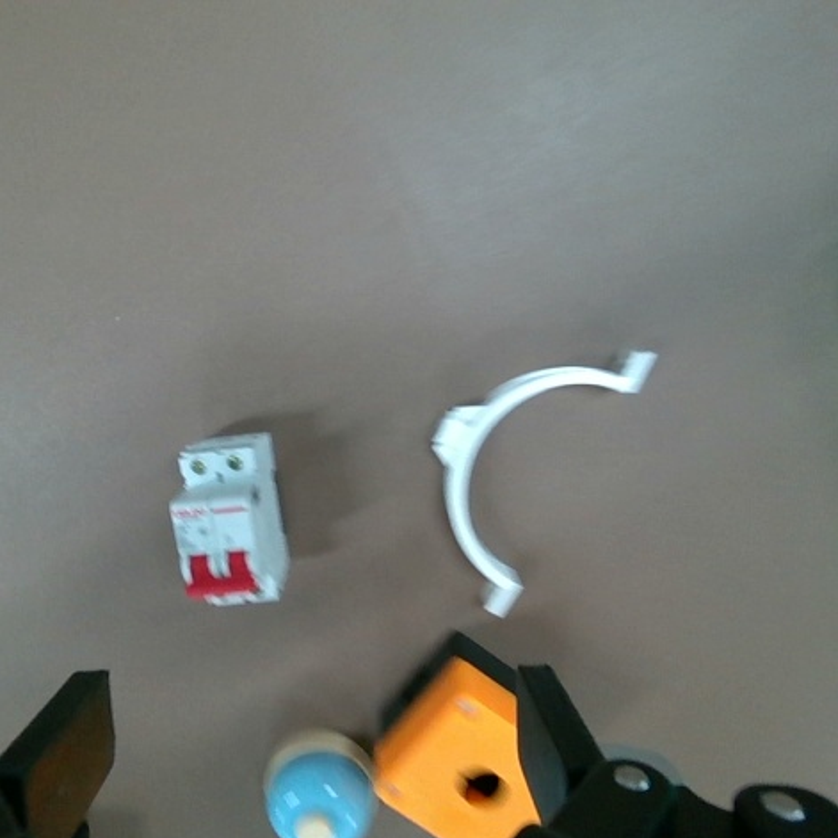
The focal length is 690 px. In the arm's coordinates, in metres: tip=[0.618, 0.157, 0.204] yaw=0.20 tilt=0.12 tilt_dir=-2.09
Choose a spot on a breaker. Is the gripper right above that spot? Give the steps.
Breaker: at (226, 511)
Where the gripper would land: (365, 464)
Gap right in the image ≈ -0.058 m
Gap up in the image ≈ -0.006 m
Image right, in the arm's axes = (cos(yaw), sin(yaw)) = (cos(0.20), sin(0.20)) = (0.980, 0.199)
Image up, in the arm's axes = (-sin(yaw), cos(yaw)) = (-0.199, 0.980)
Move = gap right × image right + gap up × image up = -0.058 × (0.980, 0.199) + (-0.006) × (-0.199, 0.980) = (-0.056, -0.017) m
Goal = tip + move = (0.618, 0.157) + (-0.056, -0.017) = (0.562, 0.140) m
Distance to move = √((-0.056)² + (-0.017)²) = 0.059 m
Lined up (within 0.02 m)? 0.059 ≥ 0.02, so no
